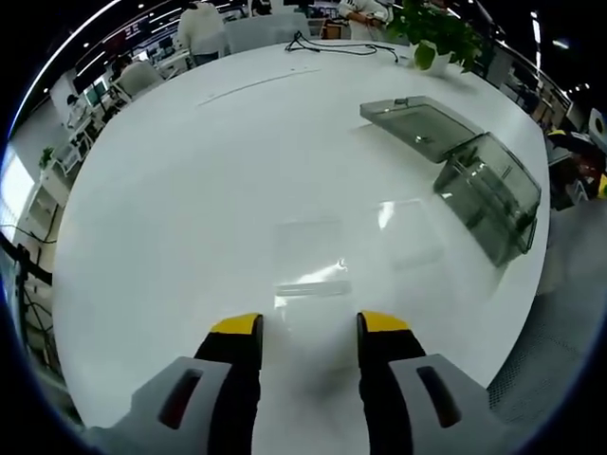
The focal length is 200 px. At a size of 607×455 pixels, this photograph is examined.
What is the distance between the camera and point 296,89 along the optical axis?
29.8 cm

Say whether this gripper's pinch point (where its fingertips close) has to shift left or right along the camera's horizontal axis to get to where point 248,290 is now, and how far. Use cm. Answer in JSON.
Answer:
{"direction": "left", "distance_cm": 4.6}

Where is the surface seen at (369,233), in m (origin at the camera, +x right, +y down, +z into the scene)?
(0.048, 0.005, 0.153)

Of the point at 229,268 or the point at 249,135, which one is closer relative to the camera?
the point at 229,268

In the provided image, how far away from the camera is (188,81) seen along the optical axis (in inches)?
17.45

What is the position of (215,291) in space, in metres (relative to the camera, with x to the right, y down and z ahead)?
(-0.069, 0.048, 0.132)

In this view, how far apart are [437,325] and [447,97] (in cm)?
52.0

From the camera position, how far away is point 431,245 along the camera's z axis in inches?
5.71

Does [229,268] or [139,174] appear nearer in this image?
[229,268]

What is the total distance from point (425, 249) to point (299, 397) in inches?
5.74

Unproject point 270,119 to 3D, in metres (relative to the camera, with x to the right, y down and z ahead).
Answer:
(-0.051, -0.146, 0.241)

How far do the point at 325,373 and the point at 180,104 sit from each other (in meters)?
0.531

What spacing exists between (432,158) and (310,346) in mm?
187

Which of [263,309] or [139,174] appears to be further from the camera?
[139,174]

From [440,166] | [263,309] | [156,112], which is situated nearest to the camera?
[263,309]

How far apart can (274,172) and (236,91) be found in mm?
278

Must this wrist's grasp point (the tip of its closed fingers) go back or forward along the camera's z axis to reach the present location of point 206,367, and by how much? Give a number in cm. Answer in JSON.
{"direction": "back", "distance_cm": 6.1}

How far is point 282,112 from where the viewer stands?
25.2 cm

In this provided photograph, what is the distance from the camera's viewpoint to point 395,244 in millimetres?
147

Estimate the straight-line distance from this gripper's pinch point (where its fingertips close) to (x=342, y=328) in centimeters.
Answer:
2.1

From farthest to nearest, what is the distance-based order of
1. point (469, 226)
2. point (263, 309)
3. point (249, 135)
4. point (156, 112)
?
point (156, 112)
point (249, 135)
point (469, 226)
point (263, 309)

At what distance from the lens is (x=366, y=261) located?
14.2cm

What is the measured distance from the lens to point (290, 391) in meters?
0.097

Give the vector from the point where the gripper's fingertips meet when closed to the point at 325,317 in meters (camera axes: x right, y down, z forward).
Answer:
(0.008, 0.001, 0.007)

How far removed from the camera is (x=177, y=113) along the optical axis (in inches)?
11.75

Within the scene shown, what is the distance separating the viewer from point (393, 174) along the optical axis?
0.184 meters

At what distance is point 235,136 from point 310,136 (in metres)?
0.096
